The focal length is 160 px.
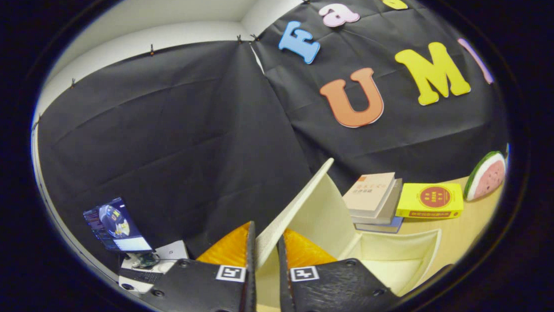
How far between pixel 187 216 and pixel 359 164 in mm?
1008

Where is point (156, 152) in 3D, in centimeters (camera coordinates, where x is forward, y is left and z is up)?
(62.6, 58.6, 1.5)

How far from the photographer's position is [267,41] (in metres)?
0.900

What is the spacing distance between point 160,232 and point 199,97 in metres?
0.919

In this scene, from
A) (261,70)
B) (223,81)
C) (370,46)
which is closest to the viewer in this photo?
(370,46)

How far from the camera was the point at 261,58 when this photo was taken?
0.980 meters

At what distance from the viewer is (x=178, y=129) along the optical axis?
2.251 feet

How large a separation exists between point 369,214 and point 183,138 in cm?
87.1

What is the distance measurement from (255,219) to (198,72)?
102.9 centimetres

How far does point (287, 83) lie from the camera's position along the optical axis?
3.112 feet

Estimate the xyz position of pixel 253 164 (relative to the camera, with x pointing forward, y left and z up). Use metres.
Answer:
(0.882, 0.128, -0.051)

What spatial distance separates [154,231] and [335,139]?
4.070 feet

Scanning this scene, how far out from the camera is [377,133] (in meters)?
0.700

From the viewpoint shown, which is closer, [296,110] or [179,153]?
[179,153]

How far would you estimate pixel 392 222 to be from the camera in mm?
385

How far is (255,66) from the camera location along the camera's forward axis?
0.943 metres

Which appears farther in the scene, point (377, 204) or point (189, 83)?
point (189, 83)

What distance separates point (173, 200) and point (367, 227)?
88.0cm

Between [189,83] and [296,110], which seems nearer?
[189,83]

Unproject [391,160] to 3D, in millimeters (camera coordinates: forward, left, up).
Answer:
(682, -595, -32)

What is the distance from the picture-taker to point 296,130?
1032mm

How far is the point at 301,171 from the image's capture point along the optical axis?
998mm

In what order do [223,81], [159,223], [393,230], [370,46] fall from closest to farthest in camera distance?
[393,230] < [370,46] < [159,223] < [223,81]
